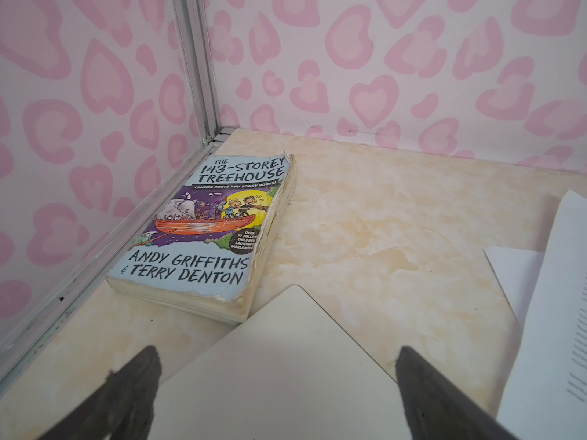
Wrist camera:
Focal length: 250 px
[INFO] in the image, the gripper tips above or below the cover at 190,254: below
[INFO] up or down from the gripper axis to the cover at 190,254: down
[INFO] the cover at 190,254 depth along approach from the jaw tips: 0.121 m
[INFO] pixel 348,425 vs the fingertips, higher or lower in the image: lower
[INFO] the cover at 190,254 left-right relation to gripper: left
